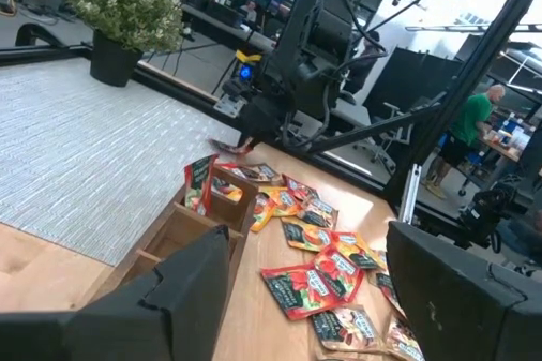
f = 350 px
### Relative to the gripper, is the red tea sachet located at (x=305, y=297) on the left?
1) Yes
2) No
2

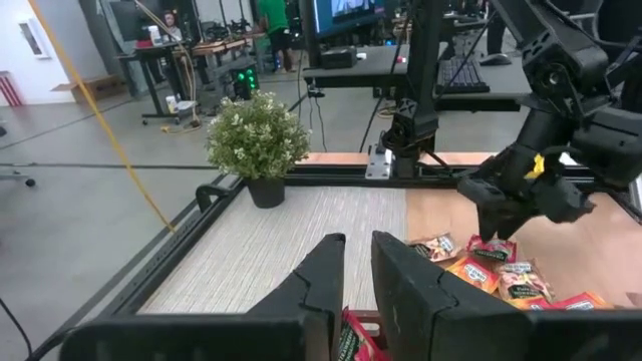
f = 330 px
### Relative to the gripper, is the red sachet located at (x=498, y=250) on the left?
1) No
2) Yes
1

